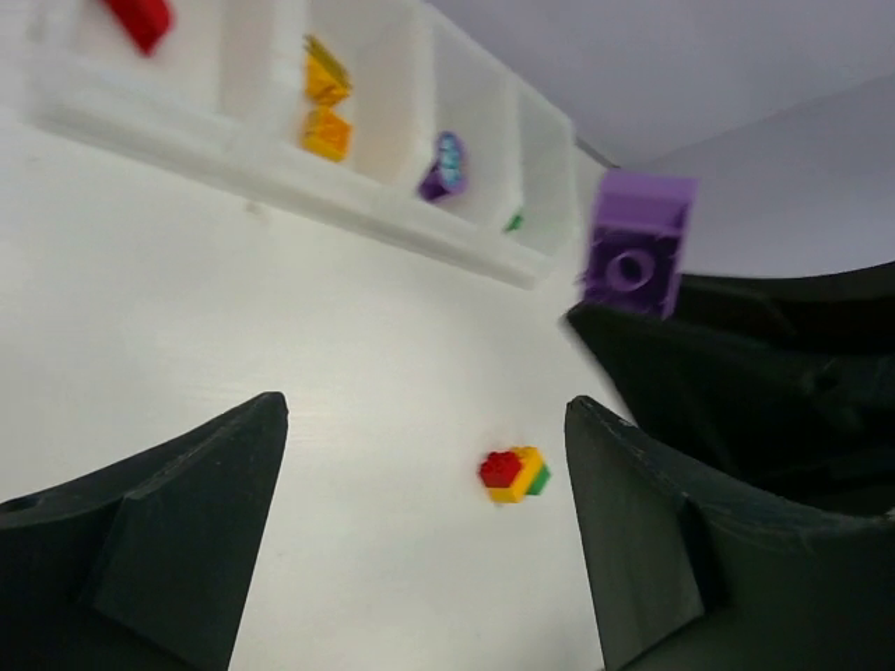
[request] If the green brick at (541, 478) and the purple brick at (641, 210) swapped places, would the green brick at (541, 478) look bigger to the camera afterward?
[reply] yes
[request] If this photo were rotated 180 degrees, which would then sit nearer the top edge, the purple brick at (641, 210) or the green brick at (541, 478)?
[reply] the green brick
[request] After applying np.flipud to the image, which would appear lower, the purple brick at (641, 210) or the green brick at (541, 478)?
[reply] the purple brick
